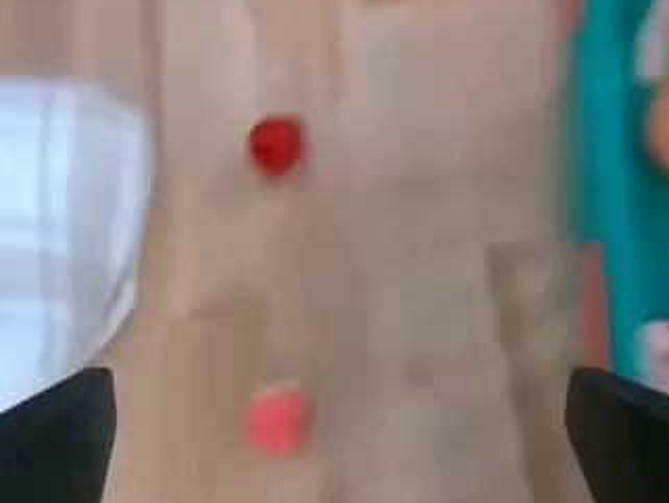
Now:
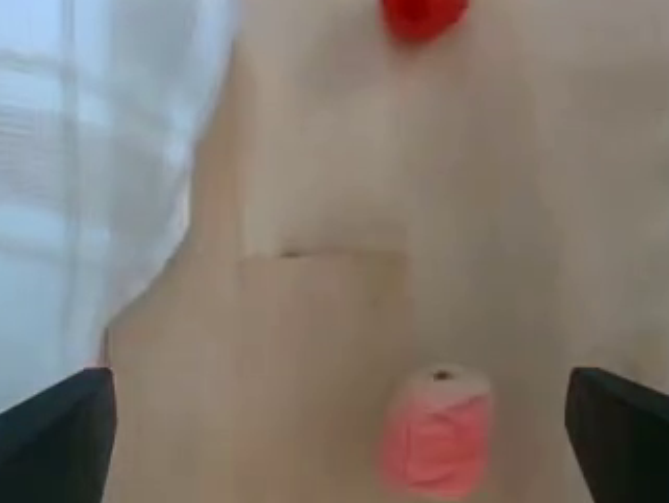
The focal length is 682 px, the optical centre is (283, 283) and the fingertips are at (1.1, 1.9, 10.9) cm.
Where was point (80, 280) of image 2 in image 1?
[55, 337]
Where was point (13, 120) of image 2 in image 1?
[16, 252]
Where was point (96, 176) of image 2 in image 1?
[60, 278]
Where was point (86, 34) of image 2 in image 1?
[54, 202]
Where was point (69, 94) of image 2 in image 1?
[46, 235]
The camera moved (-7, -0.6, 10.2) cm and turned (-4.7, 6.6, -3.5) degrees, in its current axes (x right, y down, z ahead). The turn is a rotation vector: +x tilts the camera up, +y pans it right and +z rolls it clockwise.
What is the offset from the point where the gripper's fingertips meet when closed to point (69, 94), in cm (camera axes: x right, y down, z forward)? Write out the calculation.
Match in image 1: (46, 235)
Lens distortion: small
Without the rotation = (46, 235) rotated by (4.7, -6.6, 3.5) degrees = (-44, 157)
Shift in x = -44 − 69 = -113 px
Pixels from centre = -44 − 283 = -327 px
Depth = (focal length × move right − pixels from centre × move ahead) / shift = (682 × (-7) − (-327) × 10.2) / (-113) = (-4774 − (-3335.4)) / (-113) = -1438.6 / (-113) = 12.7 cm
Right of the camera = (x − centre x) × depth / focal length = (69 − 283) × 12.7 / 682 = -4.0 cm
Down from the camera = (y − centre y) × depth / focal length = (94 − 283) × 12.7 / 682 = -3.5 cm
From the fingertips = (right, down, depth) − fingertips = (-4.0, -3.5, 12.7) − (1.1, 1.9, 10.9) = (-5.1, -5.4, 1.8) cm
Is that point where the fingertips would close? no
